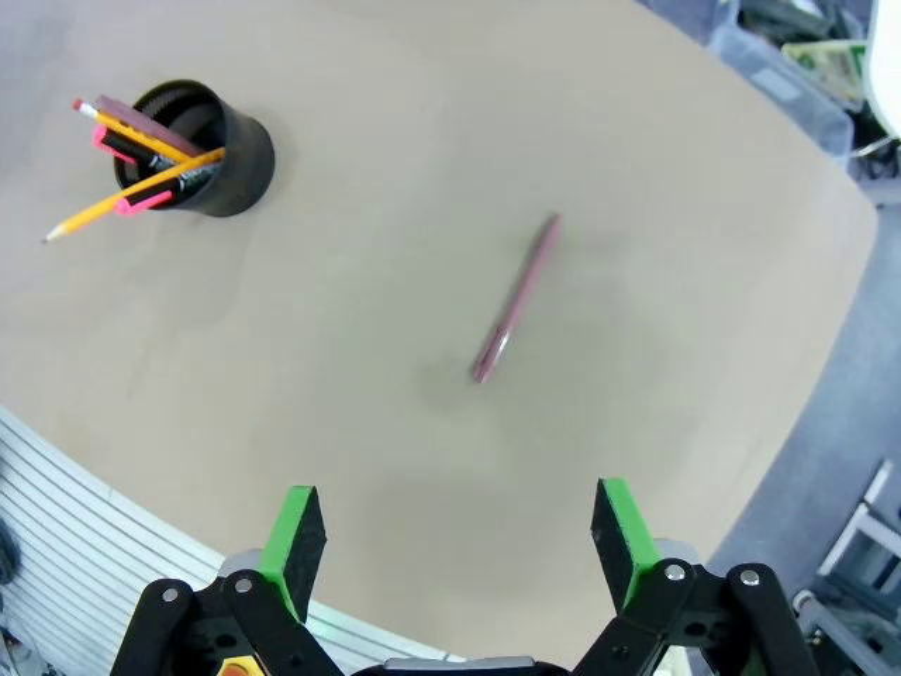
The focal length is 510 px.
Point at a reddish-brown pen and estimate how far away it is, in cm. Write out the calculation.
Position in the image: (514, 299)
Endpoints: (476, 382), (558, 214)
Size in the image = sqrt((558 - 476)^2 + (382 - 214)^2) = 187 px
True size ≈ 14.2 cm
Distance from the camera = focal length * true size / size in the image = 510 * 14.2 / 187 = 38.7 cm
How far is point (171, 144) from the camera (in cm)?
27.3
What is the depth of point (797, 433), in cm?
143.3
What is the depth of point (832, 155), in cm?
114.6
